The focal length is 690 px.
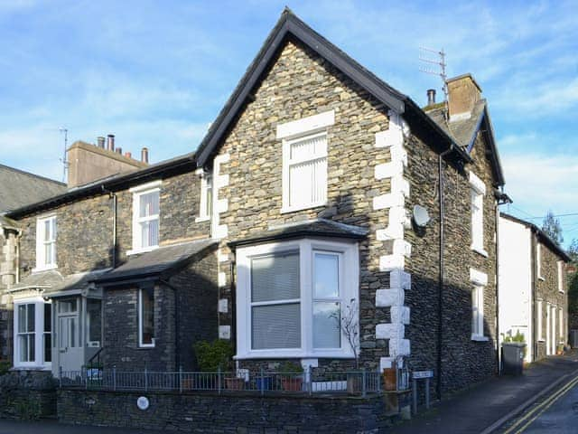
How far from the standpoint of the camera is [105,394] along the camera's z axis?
15805 mm

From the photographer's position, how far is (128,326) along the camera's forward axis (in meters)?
17.2

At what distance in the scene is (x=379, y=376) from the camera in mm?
13117

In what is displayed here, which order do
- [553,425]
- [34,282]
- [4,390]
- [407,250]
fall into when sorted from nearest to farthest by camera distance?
[553,425]
[407,250]
[4,390]
[34,282]

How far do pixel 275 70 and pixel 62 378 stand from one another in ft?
31.1

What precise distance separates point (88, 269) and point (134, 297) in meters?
5.30

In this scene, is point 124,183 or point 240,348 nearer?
point 240,348

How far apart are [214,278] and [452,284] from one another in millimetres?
5950

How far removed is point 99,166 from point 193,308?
11.7 meters

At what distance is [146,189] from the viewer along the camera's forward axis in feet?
67.4

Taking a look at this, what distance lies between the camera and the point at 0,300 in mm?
25766

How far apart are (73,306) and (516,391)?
525 inches

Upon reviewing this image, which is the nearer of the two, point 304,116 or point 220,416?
point 220,416

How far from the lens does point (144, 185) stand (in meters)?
20.5

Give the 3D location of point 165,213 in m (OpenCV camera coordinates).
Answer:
(-3.52, -0.09, 19.75)

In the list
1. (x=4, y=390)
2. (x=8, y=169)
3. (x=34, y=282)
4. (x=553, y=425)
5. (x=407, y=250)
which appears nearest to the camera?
(x=553, y=425)

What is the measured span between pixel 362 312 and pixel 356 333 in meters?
0.46

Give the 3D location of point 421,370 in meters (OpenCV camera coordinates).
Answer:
(2.87, 3.32, 14.97)

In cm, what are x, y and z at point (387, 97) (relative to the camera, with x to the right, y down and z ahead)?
(210, -255, 1470)

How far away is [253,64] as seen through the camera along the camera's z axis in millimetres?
17062

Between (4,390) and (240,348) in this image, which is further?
(4,390)

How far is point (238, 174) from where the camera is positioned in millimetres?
17359

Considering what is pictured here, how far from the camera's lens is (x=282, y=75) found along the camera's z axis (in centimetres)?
1688
